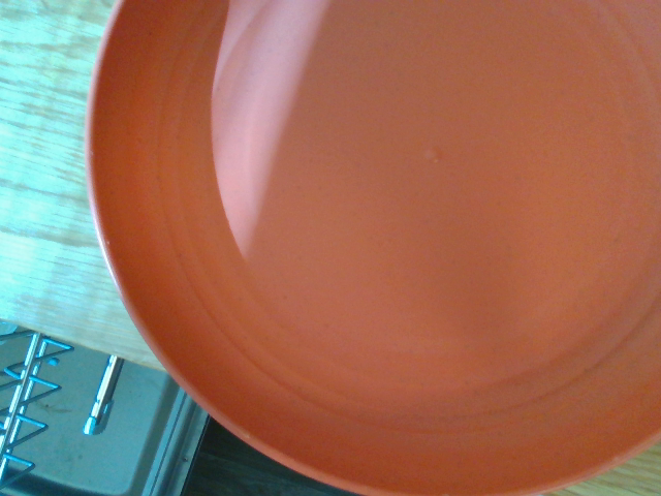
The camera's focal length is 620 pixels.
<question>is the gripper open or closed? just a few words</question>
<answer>can't tell, no gripper in view</answer>
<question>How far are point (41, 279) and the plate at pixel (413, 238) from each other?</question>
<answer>12.9 centimeters</answer>
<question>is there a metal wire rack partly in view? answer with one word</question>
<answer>yes</answer>
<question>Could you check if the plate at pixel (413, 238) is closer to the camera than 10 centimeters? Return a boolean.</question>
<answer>false</answer>
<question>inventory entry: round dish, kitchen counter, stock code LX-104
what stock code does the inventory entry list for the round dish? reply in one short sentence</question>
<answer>the stock code listed is LX-104.</answer>
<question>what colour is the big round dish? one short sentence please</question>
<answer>the big round dish is orange.</answer>
